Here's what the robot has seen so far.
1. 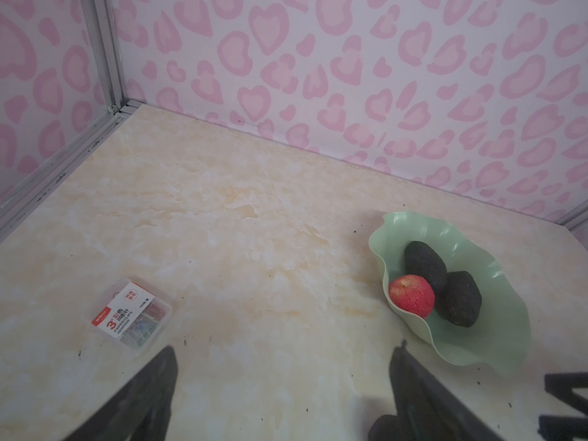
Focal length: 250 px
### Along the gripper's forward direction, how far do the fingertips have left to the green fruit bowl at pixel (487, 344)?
0.153 metres.

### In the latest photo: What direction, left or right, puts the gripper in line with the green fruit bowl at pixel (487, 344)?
Right.

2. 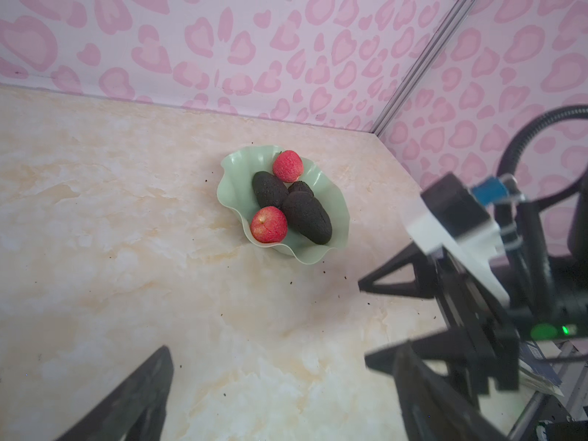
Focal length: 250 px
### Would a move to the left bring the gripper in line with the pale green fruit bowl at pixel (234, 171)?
Yes.

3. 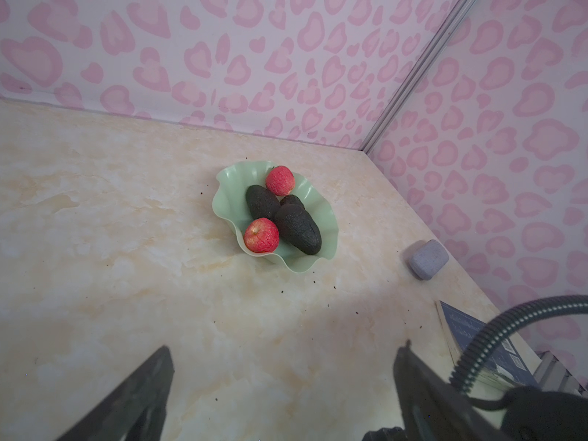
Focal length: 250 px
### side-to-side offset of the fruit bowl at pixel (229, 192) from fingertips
0.085 metres left.

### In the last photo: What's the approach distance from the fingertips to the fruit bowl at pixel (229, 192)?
0.332 metres.

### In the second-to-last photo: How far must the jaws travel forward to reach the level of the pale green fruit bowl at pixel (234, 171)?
0.328 metres.

